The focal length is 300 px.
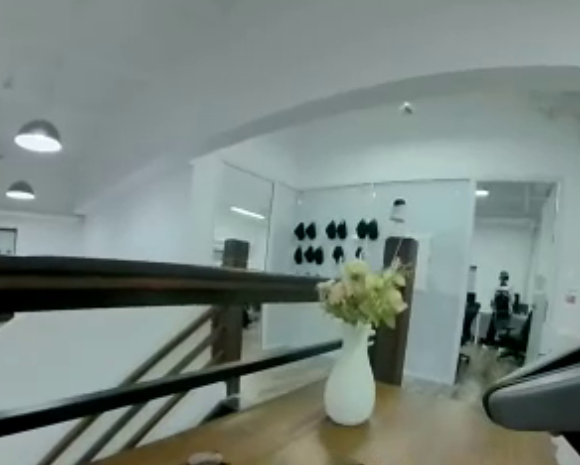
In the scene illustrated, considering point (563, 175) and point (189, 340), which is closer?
point (189, 340)

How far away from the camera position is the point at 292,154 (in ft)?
13.946

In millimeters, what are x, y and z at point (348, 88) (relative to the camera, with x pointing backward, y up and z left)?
(-1755, 855, -310)

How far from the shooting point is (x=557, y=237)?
2.249 m

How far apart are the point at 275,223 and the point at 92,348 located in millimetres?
2817

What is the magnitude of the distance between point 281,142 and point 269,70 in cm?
187.0

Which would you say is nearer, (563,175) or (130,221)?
(563,175)

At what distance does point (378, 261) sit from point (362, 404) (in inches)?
121.73

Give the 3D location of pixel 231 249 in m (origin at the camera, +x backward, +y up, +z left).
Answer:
(-2.359, -0.121, 0.449)

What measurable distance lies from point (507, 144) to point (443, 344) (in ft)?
7.563

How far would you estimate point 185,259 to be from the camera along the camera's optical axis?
3.150 m

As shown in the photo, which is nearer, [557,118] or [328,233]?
[557,118]

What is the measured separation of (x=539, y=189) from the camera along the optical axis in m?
2.698

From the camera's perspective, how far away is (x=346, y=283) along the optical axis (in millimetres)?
520

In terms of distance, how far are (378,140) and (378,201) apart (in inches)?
30.14

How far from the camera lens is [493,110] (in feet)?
9.413

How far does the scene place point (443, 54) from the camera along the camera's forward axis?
1.407 metres

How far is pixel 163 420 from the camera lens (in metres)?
1.770

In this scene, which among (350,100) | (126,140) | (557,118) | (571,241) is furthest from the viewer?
(126,140)

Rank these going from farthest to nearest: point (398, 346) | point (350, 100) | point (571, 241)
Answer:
point (571, 241)
point (350, 100)
point (398, 346)

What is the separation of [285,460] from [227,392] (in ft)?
6.768

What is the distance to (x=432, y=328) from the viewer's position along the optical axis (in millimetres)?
2883

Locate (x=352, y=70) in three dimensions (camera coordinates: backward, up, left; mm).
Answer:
(-1765, 979, -330)
